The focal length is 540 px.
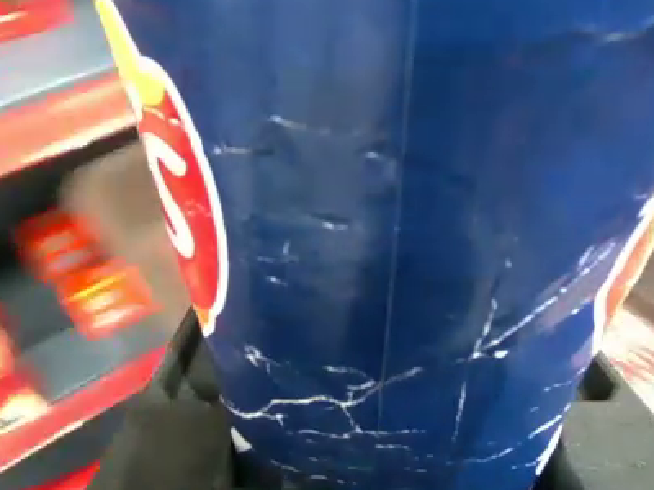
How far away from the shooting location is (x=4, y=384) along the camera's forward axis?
0.623 m

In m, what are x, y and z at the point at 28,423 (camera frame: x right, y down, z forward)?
(-0.343, 0.207, 0.616)

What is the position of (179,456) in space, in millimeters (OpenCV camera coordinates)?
(-21, 30, 75)

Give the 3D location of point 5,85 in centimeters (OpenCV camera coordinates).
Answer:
(-25.2, -12.5, 42.6)

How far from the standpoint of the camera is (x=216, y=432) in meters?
0.078

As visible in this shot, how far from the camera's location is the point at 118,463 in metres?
0.074

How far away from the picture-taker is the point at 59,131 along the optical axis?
400 mm

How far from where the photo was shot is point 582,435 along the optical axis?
0.248ft

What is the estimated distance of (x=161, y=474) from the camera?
72 mm

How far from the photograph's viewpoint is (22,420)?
2.000 feet

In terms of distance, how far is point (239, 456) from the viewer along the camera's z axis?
0.076m

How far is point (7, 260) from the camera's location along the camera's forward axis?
0.767 metres
